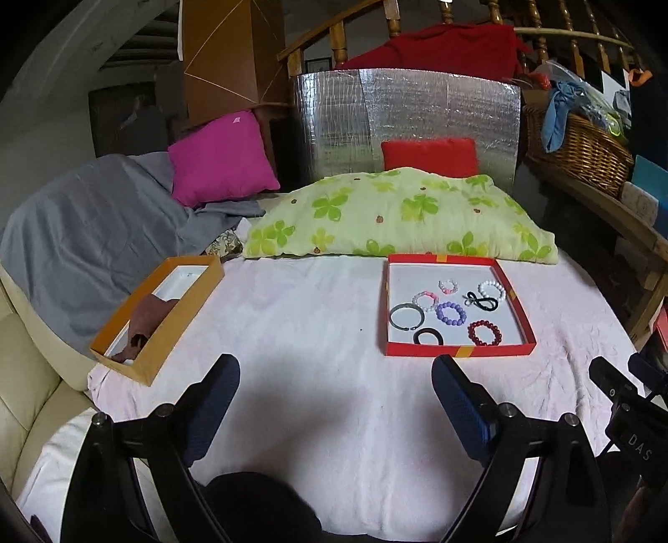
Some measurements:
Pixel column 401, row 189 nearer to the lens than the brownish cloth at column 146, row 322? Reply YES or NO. NO
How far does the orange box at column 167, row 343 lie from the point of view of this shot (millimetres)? 425 mm
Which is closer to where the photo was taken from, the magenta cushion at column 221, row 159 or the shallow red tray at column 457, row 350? the shallow red tray
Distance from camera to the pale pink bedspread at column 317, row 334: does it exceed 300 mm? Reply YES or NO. YES
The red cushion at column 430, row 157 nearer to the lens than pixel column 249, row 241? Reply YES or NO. NO
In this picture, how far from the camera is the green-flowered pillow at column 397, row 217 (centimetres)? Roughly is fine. 60 cm
